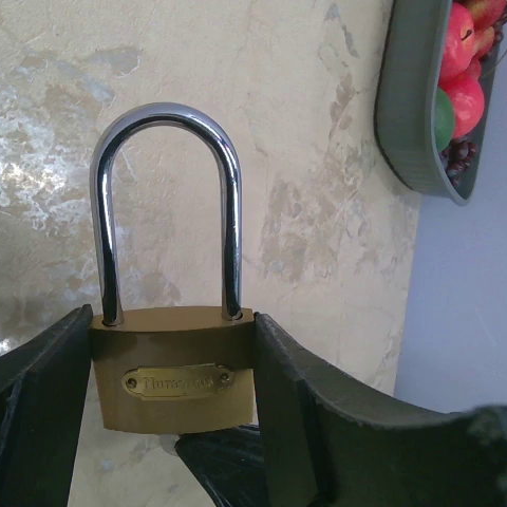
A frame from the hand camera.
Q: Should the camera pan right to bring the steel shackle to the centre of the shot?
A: no
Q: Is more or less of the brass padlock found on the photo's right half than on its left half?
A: less
